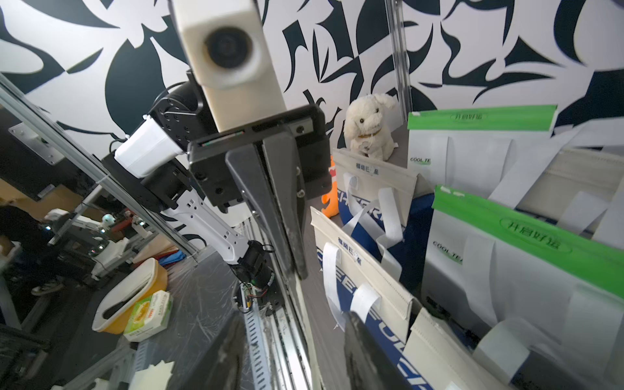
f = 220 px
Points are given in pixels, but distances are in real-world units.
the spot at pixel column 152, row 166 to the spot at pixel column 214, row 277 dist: 18.6 inches
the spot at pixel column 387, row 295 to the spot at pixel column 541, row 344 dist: 5.9 inches
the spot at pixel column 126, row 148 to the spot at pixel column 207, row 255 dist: 21.8 inches
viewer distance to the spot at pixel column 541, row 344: 8.6 inches
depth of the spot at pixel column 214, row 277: 29.4 inches
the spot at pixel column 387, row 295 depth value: 9.9 inches
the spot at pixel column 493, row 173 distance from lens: 14.3 inches
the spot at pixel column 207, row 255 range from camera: 33.4 inches
